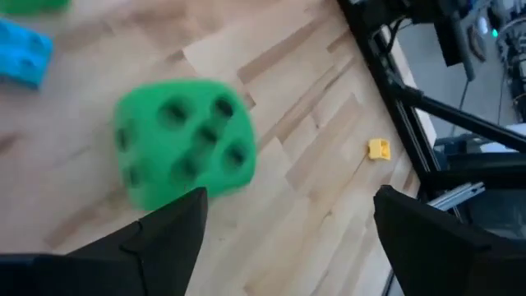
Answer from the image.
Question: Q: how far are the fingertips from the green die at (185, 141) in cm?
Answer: Something like 7.7 cm.

